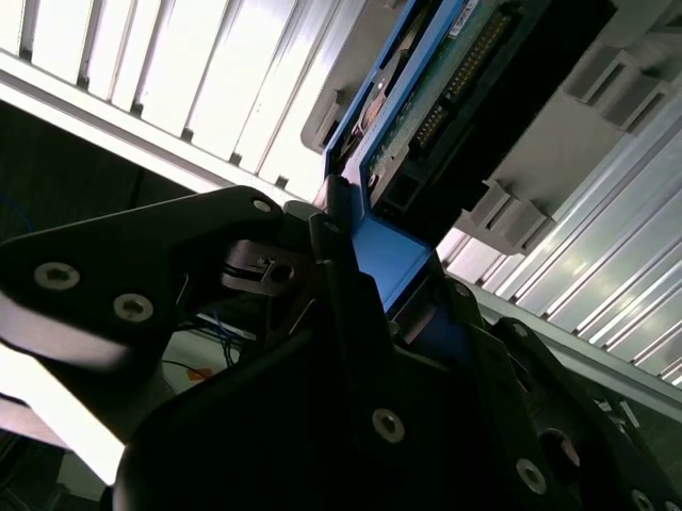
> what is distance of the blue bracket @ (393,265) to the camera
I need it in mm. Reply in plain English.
Its depth is about 131 millimetres.
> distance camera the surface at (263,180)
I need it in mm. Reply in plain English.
Depth: 340 millimetres.
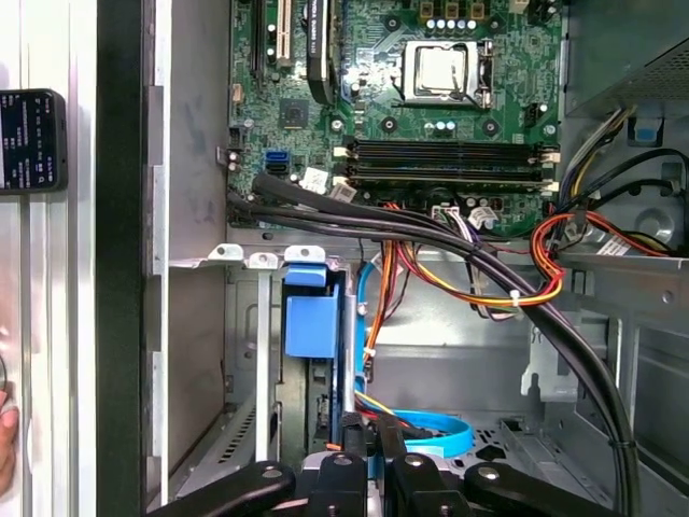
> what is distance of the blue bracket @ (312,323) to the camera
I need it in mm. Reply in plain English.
Its depth is about 182 millimetres.
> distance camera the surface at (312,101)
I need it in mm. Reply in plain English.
Depth: 317 millimetres.
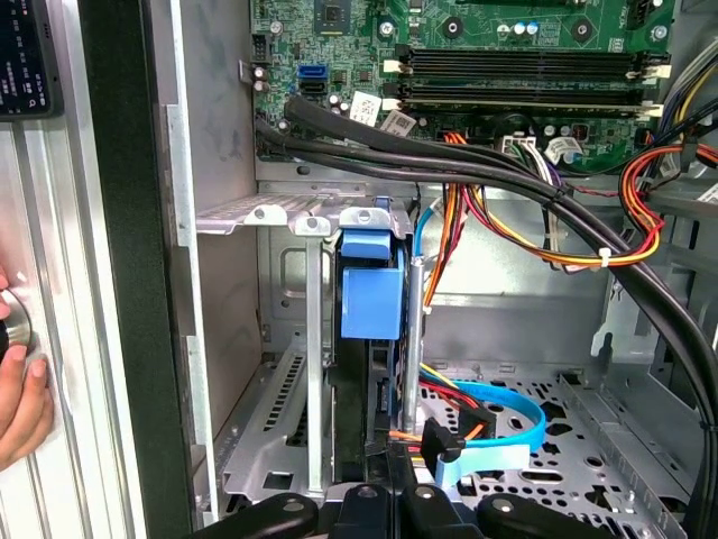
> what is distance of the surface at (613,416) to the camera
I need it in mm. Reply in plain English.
Its depth is about 284 millimetres.
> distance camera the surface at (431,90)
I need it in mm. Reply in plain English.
Depth: 258 millimetres.
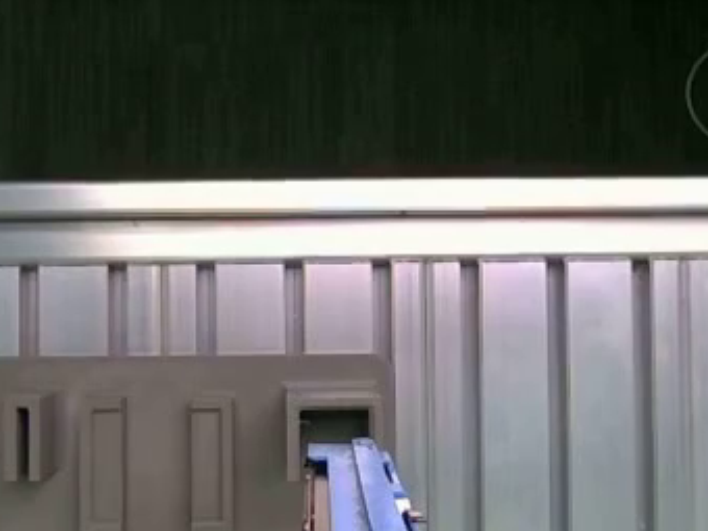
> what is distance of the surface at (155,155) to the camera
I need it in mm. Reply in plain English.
Its depth is about 1168 millimetres.
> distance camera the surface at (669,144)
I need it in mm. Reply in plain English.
Depth: 1240 millimetres.
